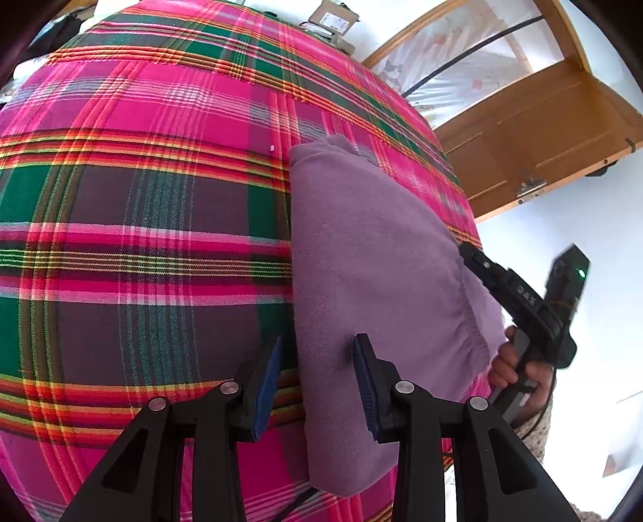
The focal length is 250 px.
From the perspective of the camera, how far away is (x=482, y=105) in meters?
1.193

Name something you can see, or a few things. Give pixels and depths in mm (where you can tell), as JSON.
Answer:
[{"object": "plaid bedcover", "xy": [141, 209], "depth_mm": 102}, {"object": "purple garment", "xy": [374, 257], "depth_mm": 149}, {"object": "wooden door", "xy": [535, 133]}]

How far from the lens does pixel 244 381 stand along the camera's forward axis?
0.084 m

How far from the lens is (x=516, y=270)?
103.0 cm

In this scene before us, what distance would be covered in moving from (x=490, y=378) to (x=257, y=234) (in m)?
0.278

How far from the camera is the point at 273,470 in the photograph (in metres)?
0.104

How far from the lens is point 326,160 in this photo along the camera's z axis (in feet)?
0.490

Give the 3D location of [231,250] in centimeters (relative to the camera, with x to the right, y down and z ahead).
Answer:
(-4.9, -1.4, 13.0)

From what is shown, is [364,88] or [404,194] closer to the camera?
[404,194]

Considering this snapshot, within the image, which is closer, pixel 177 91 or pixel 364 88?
pixel 177 91

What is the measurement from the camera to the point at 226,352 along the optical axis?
113mm

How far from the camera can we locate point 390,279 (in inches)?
6.11

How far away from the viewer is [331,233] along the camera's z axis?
5.34 inches

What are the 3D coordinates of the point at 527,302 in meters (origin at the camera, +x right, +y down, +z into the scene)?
(0.188, 0.025, 0.166)

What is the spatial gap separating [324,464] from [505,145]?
1592 millimetres

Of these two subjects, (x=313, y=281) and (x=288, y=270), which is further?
(x=288, y=270)

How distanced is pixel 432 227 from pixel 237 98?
20.4 cm

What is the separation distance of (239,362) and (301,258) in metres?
0.063
